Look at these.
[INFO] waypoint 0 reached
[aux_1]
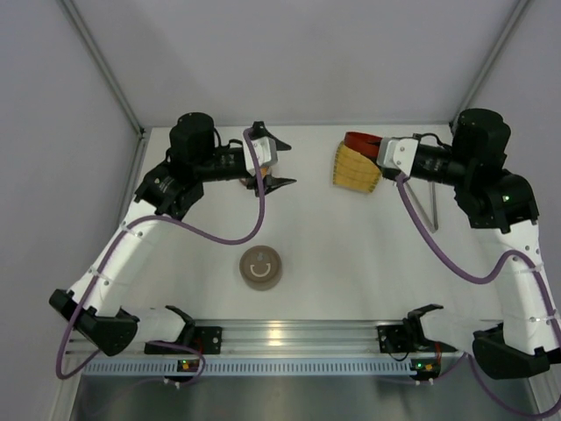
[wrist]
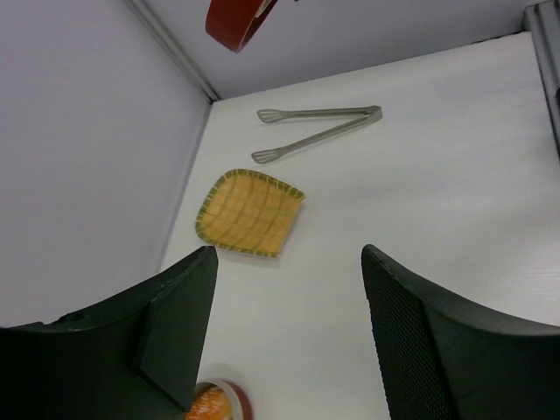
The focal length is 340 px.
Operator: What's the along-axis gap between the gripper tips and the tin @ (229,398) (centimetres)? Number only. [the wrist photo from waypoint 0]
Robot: 2.3
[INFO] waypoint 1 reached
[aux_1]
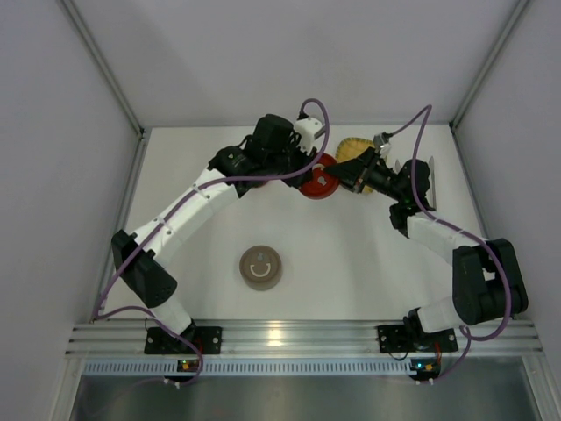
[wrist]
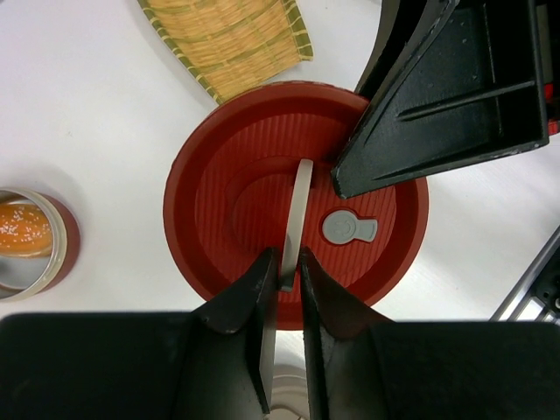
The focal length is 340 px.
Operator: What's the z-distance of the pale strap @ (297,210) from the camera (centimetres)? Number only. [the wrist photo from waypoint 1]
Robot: 13.6
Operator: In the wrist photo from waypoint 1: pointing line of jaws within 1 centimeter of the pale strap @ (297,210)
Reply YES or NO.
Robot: NO.
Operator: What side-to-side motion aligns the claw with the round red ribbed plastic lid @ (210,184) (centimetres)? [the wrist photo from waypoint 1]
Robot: 3.3 to the left
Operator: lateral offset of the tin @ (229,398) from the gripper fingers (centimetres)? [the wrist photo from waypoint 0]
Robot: 7.8 to the left
